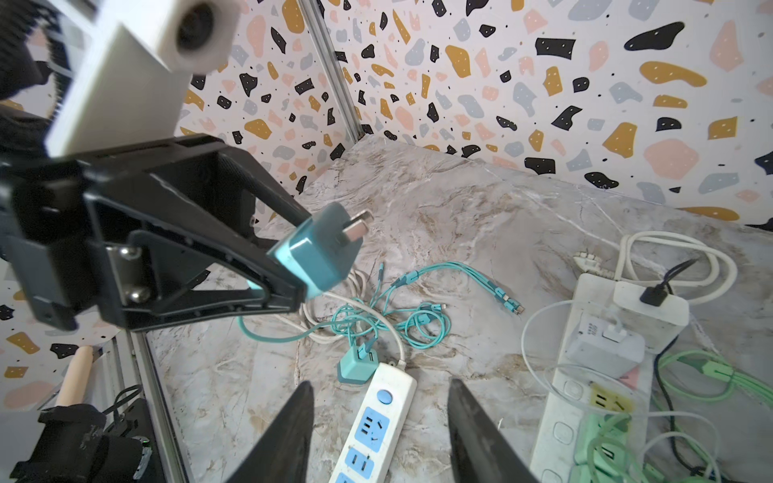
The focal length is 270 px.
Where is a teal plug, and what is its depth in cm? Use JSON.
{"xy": [318, 252], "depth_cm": 11.1}
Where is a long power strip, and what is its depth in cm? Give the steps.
Location: (371, 441)
Endpoints: (355, 422), (397, 439)
Apparent size = √((397 - 355)² + (439 - 422)²) = 45 px
Actual size ≈ 5.3 cm
Depth = focal length × actual size / apparent size = 270 × 5.3 / 45 = 31.8 cm
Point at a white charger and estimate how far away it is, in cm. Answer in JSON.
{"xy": [605, 347], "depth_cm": 25.5}
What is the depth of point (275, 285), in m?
0.12
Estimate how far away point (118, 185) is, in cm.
9.5
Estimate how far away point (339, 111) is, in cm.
78.8
